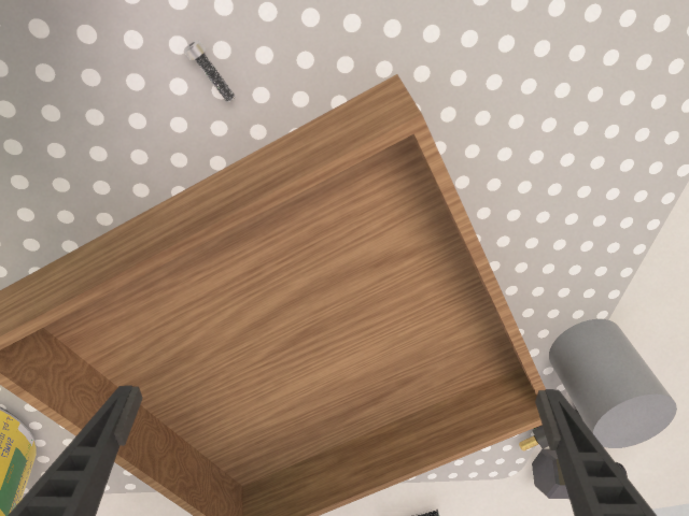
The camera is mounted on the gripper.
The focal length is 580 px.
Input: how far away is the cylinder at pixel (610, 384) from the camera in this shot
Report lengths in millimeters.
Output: 260 mm
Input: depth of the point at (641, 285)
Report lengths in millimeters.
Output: 282 mm
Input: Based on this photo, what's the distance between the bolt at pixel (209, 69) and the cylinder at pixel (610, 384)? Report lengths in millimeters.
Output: 215 mm
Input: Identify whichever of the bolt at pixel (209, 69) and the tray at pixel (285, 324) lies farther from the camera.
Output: the tray
